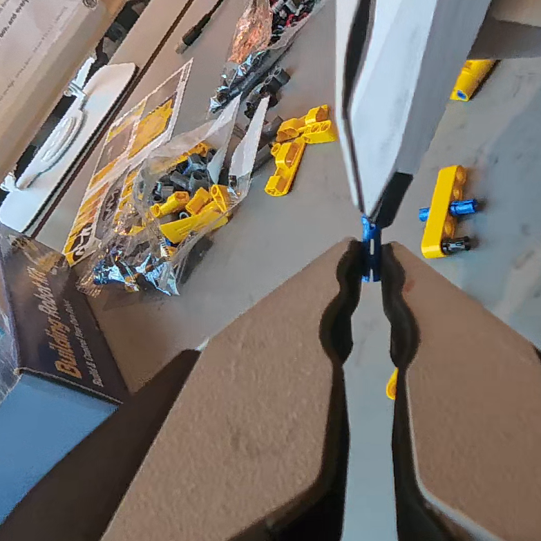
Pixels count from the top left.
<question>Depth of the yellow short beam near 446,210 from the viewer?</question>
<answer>about 0.196 meters</answer>
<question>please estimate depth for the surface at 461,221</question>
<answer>about 0.199 meters</answer>
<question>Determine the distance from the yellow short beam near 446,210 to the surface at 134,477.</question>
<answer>about 0.153 meters</answer>
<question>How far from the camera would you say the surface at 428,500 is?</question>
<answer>about 0.066 meters</answer>
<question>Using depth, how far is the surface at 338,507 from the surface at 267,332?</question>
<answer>about 0.034 meters</answer>
